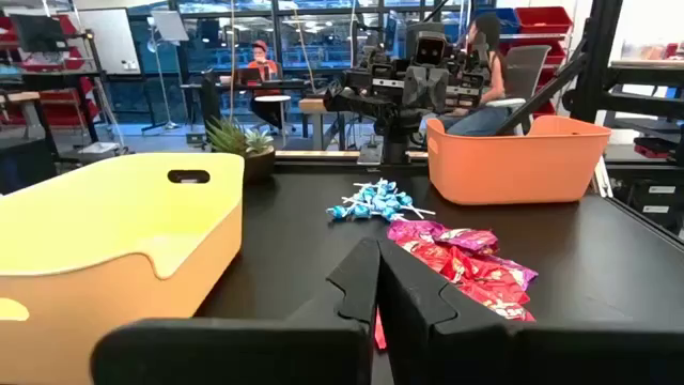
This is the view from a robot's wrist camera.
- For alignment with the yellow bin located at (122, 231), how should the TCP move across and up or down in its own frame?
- Left 29.0 centimeters, down 13.3 centimeters.
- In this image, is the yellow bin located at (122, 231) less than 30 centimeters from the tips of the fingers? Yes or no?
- No.
